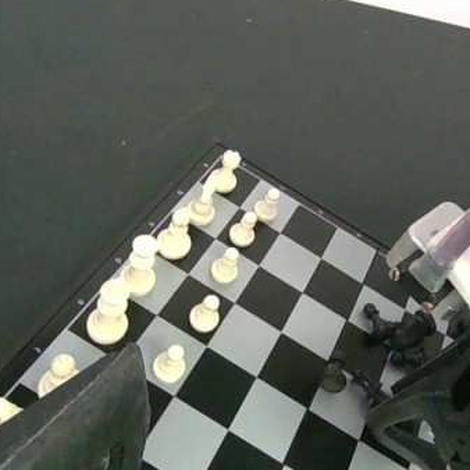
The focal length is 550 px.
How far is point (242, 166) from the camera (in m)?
0.385
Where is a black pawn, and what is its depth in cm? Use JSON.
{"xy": [333, 383], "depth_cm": 30.0}
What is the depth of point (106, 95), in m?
0.399
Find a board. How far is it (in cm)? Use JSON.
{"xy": [249, 445], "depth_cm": 26.8}
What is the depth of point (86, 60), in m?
0.414
